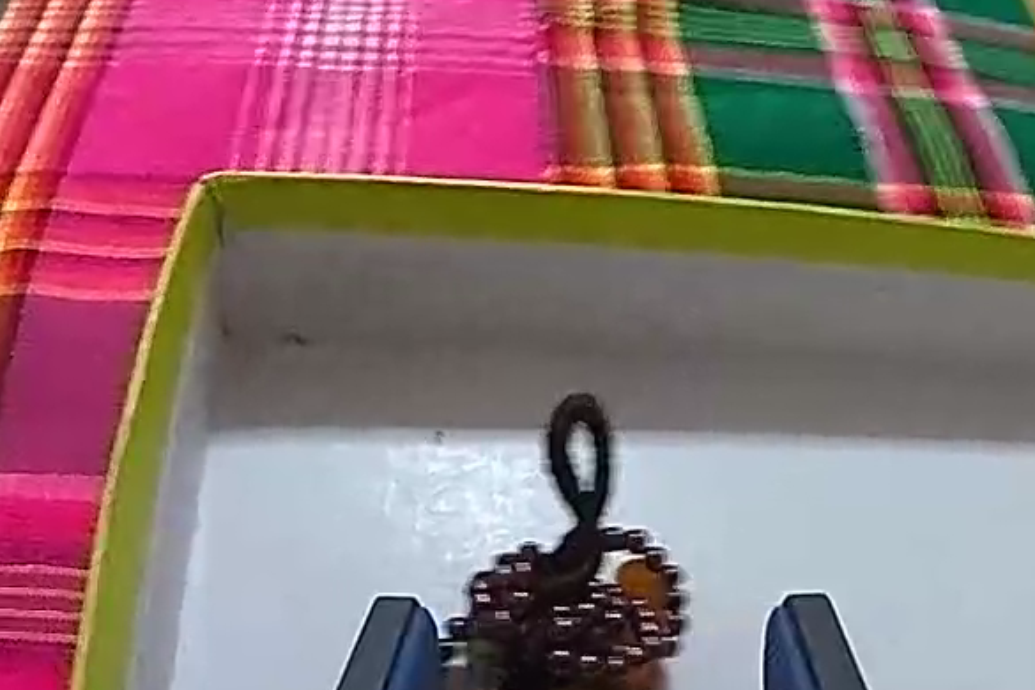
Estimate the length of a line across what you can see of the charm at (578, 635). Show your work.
Real size ≈ 2.7 cm
Edges: (456, 618), (676, 649)
Size in pixels = √((676 − 456)² + (649 − 618)²) = 222 px
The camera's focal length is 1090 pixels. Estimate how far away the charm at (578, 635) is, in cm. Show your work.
Depth = focal length × real size / size in pixels = 1090 × 2.7 / 222 = 13.3 cm
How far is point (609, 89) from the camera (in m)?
0.23
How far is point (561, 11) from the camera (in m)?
0.24
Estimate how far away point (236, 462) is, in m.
0.15
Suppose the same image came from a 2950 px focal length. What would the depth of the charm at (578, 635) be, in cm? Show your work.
Depth = focal length × real size / size in pixels = 2950 × 2.7 / 222 = 35.9 cm
